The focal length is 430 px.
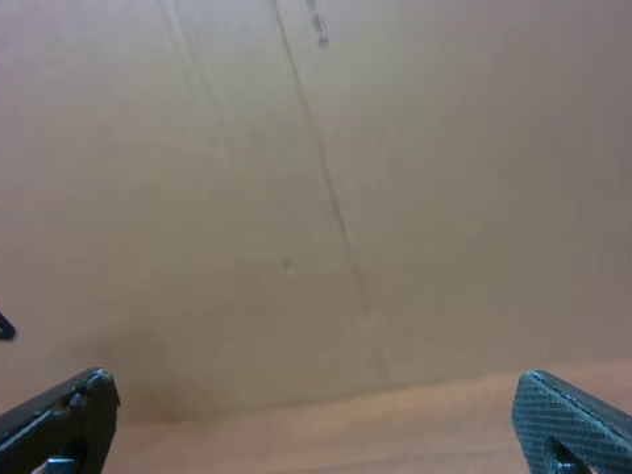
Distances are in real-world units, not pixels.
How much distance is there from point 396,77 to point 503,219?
24.3cm

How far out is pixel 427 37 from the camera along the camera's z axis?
54.6 cm

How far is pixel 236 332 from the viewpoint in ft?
2.37

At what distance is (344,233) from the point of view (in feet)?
2.10

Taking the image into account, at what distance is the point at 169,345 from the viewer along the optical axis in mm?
759

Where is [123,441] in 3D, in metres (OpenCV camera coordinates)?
(-0.359, 0.381, 0.789)

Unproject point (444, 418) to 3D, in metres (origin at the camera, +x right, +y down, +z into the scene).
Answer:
(0.176, 0.248, 0.585)

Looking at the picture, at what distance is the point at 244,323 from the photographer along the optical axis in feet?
2.35

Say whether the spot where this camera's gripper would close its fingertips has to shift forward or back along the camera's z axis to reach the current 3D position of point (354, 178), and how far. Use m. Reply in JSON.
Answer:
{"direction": "forward", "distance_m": 0.519}

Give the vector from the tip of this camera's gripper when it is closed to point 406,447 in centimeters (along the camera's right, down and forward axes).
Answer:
(11.8, 23.8, 45.8)

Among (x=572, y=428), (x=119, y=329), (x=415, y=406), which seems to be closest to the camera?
(x=572, y=428)

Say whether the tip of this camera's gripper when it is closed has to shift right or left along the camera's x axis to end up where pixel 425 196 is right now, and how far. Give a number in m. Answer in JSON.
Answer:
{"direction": "right", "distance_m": 0.155}

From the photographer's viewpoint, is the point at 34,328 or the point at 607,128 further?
the point at 34,328

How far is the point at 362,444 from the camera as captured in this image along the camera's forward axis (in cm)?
58.4

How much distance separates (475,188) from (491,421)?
0.31 meters

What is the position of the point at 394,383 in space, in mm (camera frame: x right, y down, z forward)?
(127, 237, 691)

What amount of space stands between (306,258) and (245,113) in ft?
0.77

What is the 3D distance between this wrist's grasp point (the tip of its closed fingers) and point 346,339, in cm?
60.7

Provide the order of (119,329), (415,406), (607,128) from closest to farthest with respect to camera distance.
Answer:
(607,128), (415,406), (119,329)

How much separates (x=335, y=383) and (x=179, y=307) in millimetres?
294

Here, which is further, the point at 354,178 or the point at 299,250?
the point at 299,250

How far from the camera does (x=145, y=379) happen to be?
0.79 meters

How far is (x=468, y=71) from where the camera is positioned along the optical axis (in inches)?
21.57

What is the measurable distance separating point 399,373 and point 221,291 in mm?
317

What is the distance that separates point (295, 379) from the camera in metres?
0.73

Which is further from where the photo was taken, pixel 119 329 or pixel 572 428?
pixel 119 329

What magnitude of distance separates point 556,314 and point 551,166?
0.21 metres
